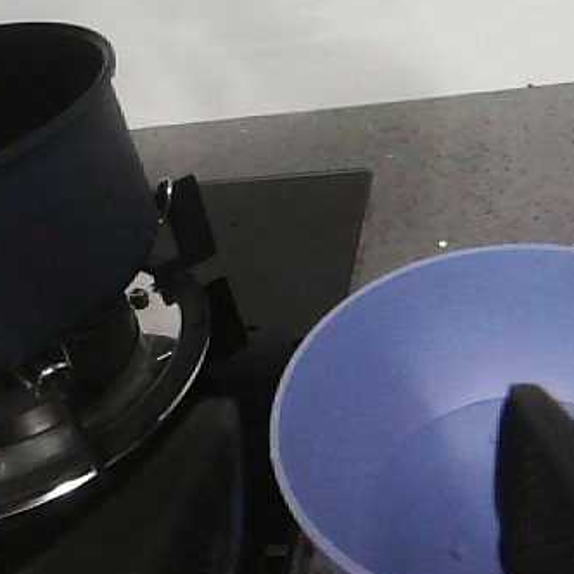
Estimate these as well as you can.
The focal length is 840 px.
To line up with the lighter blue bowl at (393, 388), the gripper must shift right.
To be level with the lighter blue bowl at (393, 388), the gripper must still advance 7.3 inches.
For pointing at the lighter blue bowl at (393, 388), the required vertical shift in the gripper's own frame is down.
